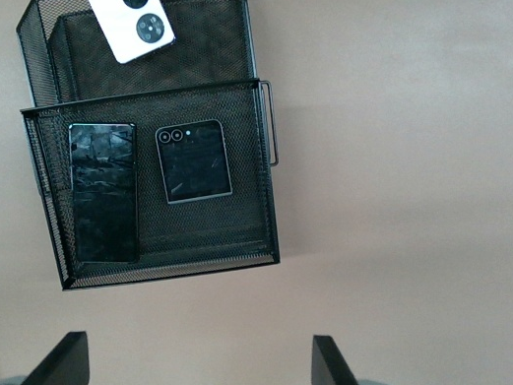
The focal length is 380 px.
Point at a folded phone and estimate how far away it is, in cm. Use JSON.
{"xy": [194, 161], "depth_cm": 42.2}
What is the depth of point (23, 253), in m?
0.575
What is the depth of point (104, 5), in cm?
43.0
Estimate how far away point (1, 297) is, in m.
0.588
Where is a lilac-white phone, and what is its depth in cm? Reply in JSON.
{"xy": [135, 15], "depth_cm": 43.3}
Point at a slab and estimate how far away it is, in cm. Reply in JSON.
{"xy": [104, 191], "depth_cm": 41.9}
